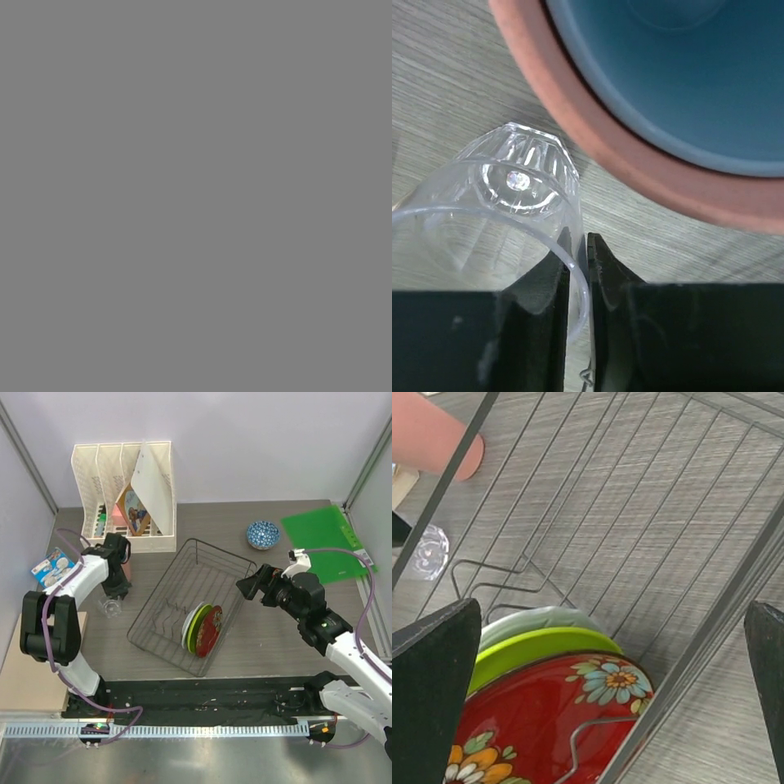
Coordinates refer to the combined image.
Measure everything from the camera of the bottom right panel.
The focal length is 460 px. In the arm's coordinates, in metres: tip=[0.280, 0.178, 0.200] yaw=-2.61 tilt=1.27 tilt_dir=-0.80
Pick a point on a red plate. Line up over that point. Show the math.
Red plate: at (523, 746)
Where the gripper would land: (709, 637)
Error right in the image ≈ -0.140 m
Error up in the image ≈ -0.053 m
Image right, in the arm's axes = (cos(yaw), sin(yaw)) = (cos(-2.61), sin(-2.61)) = (-0.862, -0.507)
Image up, in the arm's axes = (-sin(yaw), cos(yaw)) = (0.507, -0.862)
Move = error right · image right + error up · image up = -0.140 · (-0.862, -0.507) + (-0.053) · (0.507, -0.862) = (0.094, 0.117) m
Goal = tip + move = (0.280, 0.178) + (0.094, 0.117) = (0.374, 0.295) m
Distance to move = √(0.094² + 0.117²) = 0.150 m
Lined up already (within 0.02 m)? 0.150 ≥ 0.02, so no
